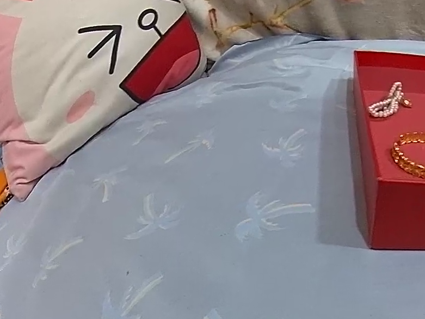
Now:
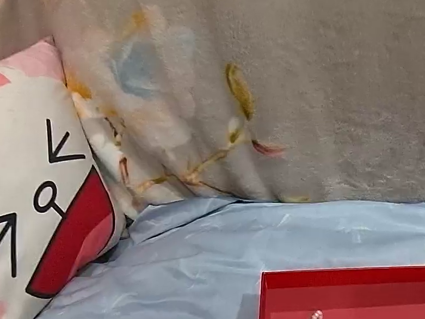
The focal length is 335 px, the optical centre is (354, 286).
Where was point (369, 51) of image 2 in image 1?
out of view
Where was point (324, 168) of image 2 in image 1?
[395, 14]
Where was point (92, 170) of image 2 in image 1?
[185, 13]
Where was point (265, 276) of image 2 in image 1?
[357, 53]
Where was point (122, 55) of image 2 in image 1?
out of view
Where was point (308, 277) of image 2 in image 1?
[391, 58]
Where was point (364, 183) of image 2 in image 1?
out of view
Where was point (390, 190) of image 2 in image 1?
out of view
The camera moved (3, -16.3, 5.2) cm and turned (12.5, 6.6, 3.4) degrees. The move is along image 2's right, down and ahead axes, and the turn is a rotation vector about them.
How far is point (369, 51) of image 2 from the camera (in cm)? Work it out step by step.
Match in image 1: out of view, so can't triangulate
Depth ≈ 27.8 cm
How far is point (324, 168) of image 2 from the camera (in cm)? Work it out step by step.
Match in image 1: (395, 14)
Lens distortion: too large to triangulate
Depth ≈ 39.4 cm
